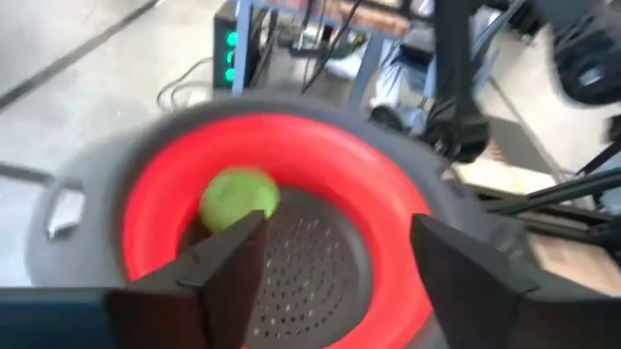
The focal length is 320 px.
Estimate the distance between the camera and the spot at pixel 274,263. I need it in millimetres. Approx. 230mm
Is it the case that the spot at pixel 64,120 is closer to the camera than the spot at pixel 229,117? No
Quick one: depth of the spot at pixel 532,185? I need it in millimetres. Approx. 622mm
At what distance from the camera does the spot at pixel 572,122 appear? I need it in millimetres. Approx. 3211mm
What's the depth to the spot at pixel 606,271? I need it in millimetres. Approx. 508mm
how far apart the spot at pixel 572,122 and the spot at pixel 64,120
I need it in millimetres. Approx. 4299mm
